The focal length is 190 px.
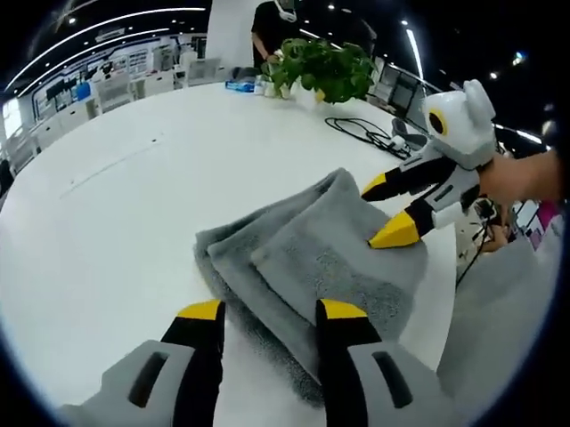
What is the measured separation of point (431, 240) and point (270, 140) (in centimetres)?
36.2

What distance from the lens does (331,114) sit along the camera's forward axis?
2.061 ft

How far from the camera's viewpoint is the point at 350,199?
0.620 feet

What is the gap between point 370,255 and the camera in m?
0.153

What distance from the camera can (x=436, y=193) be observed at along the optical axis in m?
0.131

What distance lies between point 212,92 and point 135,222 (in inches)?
27.61

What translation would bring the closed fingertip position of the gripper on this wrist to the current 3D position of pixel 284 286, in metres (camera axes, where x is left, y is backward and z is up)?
(-0.006, 0.000, 0.003)

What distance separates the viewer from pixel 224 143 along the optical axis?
0.322 meters

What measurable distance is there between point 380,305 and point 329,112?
0.709 m

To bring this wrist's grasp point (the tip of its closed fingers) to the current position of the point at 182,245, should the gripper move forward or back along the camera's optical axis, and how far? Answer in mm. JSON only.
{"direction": "forward", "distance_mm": 46}

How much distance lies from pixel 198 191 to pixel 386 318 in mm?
244

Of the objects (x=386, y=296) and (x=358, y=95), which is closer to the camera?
(x=386, y=296)

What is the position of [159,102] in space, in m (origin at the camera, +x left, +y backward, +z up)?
(0.452, -0.510, 0.432)

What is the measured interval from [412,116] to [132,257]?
22.203ft

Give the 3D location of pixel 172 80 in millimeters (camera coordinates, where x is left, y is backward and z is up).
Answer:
(1373, -1652, 1752)

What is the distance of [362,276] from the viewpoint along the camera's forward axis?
13.9 centimetres

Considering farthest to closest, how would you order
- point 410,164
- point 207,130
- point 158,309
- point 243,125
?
point 243,125 → point 207,130 → point 410,164 → point 158,309

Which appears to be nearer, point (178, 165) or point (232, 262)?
point (232, 262)

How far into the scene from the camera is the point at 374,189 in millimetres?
206

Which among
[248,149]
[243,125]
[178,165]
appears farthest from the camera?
[243,125]

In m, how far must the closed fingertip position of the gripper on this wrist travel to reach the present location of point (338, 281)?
0.049

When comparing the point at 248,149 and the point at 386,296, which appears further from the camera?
the point at 248,149

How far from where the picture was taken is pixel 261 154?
1.020 feet

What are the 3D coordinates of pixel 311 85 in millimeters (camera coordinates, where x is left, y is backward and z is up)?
(-98, -471, 401)

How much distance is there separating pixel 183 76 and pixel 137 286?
110.23 inches

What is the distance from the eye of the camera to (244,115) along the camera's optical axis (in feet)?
1.469

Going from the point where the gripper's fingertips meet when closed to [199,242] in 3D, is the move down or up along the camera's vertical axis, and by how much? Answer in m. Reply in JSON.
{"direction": "up", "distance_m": 0.027}
